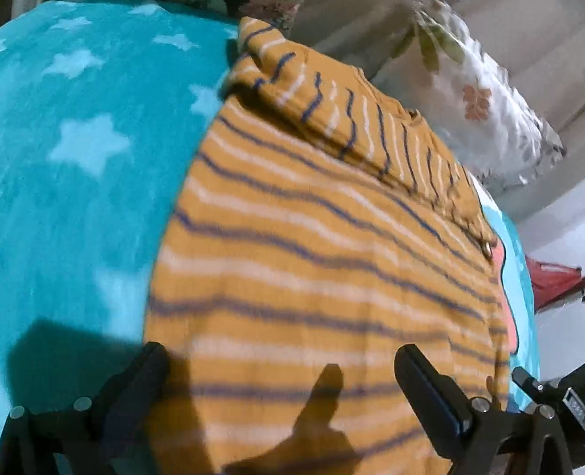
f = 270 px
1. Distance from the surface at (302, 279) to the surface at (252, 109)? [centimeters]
14.4 cm
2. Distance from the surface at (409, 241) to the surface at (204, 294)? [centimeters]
18.2 cm
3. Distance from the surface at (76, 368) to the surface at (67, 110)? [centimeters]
16.9 cm
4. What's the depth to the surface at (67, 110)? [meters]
0.129 m
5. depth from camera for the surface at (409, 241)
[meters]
0.229 m
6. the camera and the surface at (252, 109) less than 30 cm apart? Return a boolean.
true
